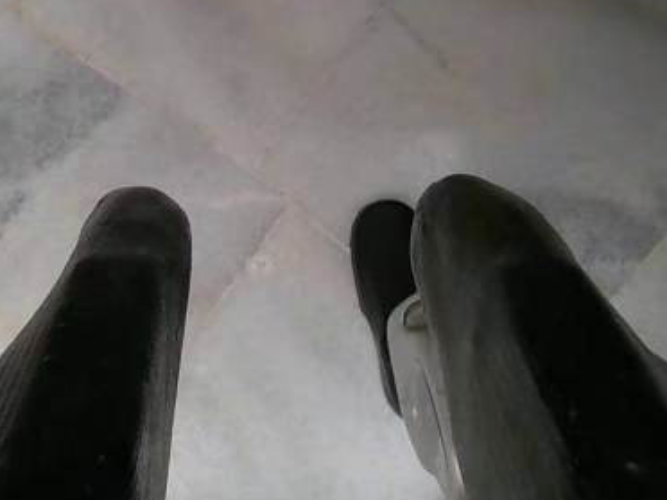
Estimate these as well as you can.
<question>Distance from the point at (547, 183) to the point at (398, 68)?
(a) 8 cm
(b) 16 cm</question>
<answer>b</answer>
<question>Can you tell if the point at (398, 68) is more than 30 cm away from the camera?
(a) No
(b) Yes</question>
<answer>b</answer>
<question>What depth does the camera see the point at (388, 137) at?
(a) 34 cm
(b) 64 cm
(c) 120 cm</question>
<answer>b</answer>
